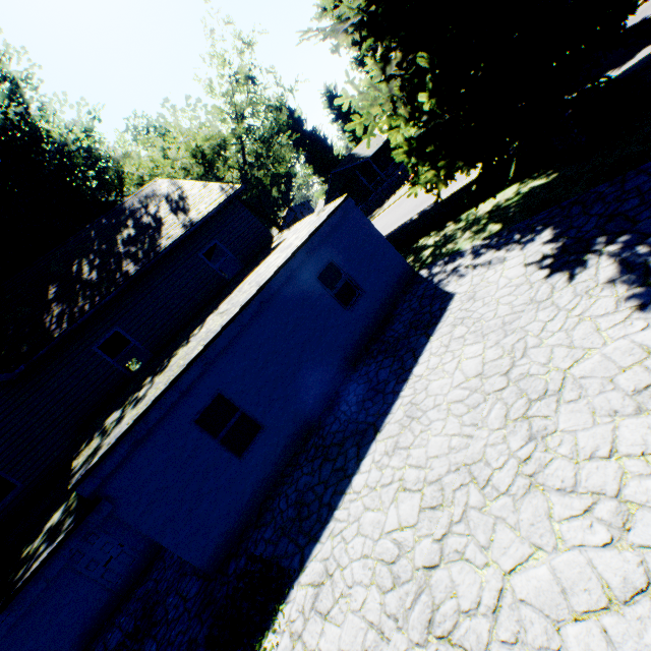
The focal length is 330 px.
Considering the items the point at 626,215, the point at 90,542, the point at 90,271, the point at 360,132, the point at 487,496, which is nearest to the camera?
the point at 487,496

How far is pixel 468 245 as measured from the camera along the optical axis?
9.45 m

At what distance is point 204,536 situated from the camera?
7.09 m

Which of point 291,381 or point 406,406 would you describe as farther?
point 291,381

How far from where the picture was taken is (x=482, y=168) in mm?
8906

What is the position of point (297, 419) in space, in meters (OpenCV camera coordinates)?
(-0.73, 2.46, 8.51)

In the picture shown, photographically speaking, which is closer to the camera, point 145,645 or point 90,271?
point 145,645

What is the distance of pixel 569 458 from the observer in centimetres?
342

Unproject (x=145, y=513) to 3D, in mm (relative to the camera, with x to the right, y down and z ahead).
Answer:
(-3691, 3858, 6691)

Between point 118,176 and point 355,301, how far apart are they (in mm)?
21075

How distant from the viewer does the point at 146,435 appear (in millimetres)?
6941

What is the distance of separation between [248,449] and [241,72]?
73.3ft

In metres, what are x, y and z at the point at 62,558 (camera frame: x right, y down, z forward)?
(-4.82, 4.28, 5.96)

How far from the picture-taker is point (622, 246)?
4969mm

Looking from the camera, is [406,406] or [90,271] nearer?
[406,406]

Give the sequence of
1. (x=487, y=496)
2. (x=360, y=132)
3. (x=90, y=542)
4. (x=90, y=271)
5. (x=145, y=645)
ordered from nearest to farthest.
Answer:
(x=487, y=496) → (x=145, y=645) → (x=360, y=132) → (x=90, y=542) → (x=90, y=271)

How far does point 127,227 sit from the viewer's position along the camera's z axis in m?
14.6

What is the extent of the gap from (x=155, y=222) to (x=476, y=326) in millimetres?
13684

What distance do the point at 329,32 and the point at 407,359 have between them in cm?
826

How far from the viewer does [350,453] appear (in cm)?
645

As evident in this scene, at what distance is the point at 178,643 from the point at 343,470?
4.59m

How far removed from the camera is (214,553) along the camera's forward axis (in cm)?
711

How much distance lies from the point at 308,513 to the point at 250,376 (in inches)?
134
